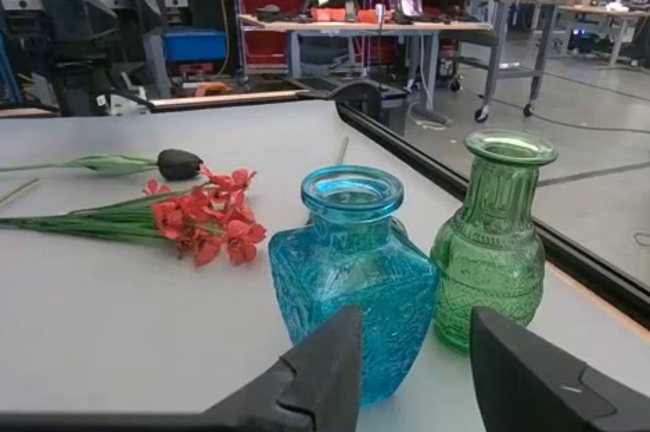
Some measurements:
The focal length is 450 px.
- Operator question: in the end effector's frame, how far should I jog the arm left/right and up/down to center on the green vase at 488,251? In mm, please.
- It's 52mm right and 37mm down in the gripper's frame.
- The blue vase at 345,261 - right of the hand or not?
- No
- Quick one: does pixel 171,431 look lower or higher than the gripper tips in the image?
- In the image, pixel 171,431 appears lower than the gripper tips.
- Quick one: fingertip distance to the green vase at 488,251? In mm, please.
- Around 154mm, I'd say.
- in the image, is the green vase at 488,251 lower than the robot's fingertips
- No.
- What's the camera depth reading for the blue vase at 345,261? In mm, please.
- 198mm.
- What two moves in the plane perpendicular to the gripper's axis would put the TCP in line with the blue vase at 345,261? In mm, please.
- To line the gripper up with the blue vase at 345,261 in its own frame, it should move 25mm left and 21mm down.
